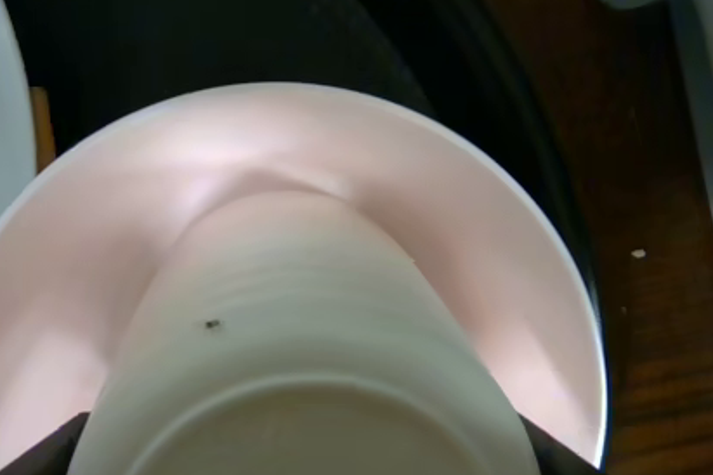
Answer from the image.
Question: If the camera wanted to lean toward the pink bowl near x=58, y=292, which way would it lean, right or left?
Answer: Left

Question: In standard image coordinates, is the x value of the pink bowl near x=58, y=292 less than half the image width?
Answer: Yes

